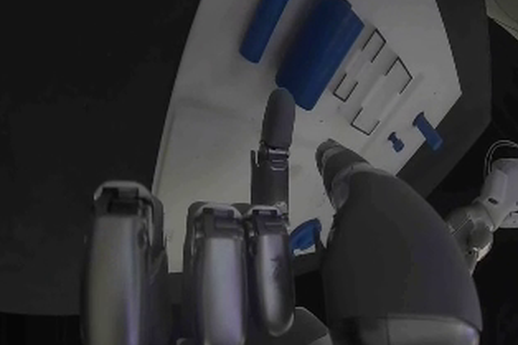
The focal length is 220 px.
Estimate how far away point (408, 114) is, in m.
0.263
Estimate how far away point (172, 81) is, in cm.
12.9
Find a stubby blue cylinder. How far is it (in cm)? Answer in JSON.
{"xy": [327, 35], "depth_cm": 12.3}
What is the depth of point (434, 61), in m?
0.222
